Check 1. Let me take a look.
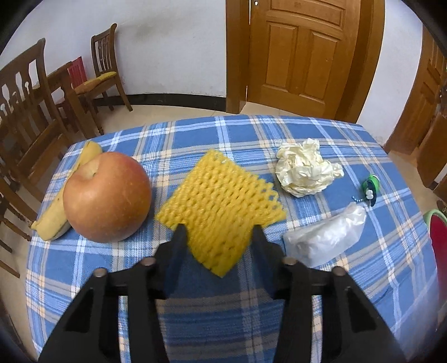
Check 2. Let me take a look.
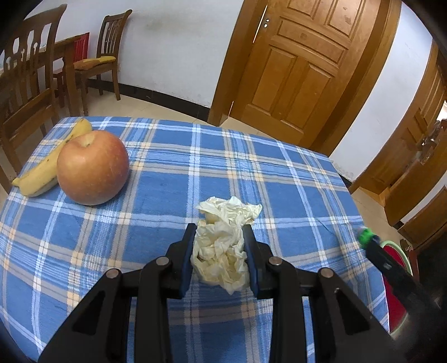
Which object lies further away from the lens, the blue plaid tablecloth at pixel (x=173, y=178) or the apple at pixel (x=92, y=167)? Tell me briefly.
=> the blue plaid tablecloth
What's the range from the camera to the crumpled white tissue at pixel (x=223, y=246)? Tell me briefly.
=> Depth: 0.100 m.
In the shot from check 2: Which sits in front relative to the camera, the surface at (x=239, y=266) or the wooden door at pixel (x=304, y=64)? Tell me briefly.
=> The surface at (x=239, y=266), I think.
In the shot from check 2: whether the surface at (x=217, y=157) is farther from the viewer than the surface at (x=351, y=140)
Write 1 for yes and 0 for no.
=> 0
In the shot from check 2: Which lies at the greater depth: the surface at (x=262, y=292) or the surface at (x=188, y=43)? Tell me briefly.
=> The surface at (x=188, y=43), by depth.
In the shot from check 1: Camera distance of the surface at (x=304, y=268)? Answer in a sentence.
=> The surface at (x=304, y=268) sits about 0.069 m away.
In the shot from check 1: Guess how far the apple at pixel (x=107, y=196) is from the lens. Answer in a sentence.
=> I'd estimate 0.089 m.
